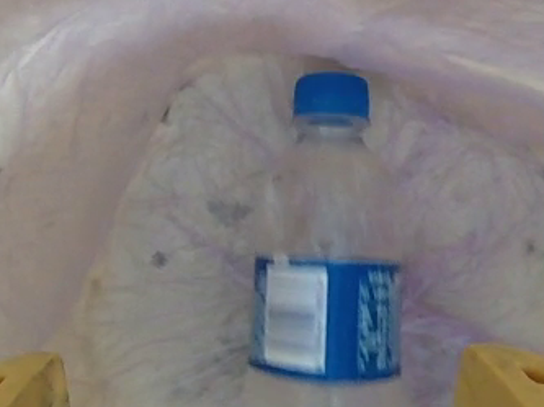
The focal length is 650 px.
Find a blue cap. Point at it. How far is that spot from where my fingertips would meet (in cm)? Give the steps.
Where the fingertips would meet: pixel (260, 382), depth: about 9.3 cm
Blue cap: pixel (325, 93), depth: about 24.1 cm
Ahead = object depth - fingertip depth = 24.1 - 9.3 = 14.8 cm
Right of the fingertips: about 2.7 cm
Down from the fingertips: about -5.3 cm
Total distance = sqrt(ahead^2 + right^2 + down^2) = sqrt(14.8^2 + 2.7^2 + (-5.3)^2) = 16.0 cm
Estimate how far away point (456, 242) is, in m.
0.282
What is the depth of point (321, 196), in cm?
23.6
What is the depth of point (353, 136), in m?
0.248
